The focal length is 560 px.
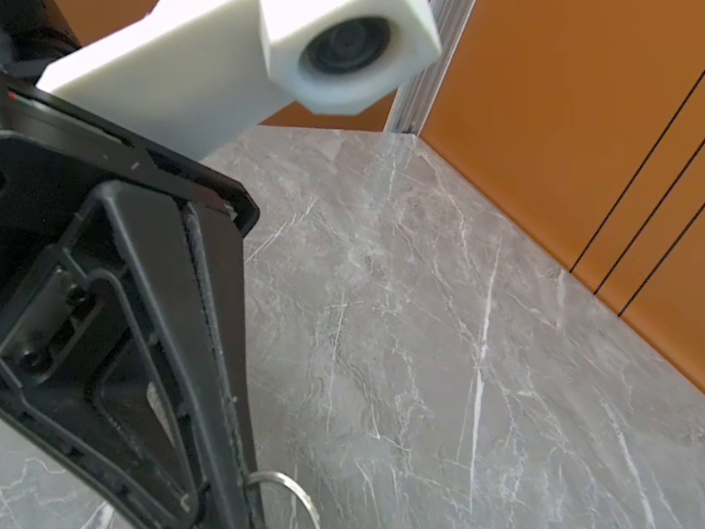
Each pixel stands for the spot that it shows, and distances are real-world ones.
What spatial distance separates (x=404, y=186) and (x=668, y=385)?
33.3cm

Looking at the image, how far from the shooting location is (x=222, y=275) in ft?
0.447

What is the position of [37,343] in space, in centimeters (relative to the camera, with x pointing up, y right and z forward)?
(-1.8, -7.8, 12.8)

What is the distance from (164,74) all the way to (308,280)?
0.367 metres

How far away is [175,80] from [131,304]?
52mm

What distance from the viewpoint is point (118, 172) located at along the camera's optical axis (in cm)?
11.9

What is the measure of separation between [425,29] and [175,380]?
8.6cm

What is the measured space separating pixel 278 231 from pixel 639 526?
0.355 metres

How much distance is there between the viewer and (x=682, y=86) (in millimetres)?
610

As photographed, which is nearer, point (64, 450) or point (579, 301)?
point (64, 450)

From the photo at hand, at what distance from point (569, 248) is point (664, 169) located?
13.3cm

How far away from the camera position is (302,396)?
1.266ft

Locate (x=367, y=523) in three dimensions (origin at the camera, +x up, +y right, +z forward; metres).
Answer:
(-0.141, 0.006, 0.330)

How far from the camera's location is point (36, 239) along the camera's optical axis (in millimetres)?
124

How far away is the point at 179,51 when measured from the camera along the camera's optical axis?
12.1 centimetres

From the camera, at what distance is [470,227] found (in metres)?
0.676

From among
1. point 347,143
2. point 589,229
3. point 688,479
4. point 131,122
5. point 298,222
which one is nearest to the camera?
point 131,122

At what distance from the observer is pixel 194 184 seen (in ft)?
0.484

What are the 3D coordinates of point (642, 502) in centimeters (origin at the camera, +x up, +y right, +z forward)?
(-15.9, 20.2, 42.8)

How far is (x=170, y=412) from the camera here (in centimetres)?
11.5

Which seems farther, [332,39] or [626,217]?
[626,217]

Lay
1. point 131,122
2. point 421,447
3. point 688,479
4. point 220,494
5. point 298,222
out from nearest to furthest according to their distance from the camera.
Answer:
point 220,494
point 131,122
point 421,447
point 688,479
point 298,222

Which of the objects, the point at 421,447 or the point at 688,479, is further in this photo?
the point at 688,479
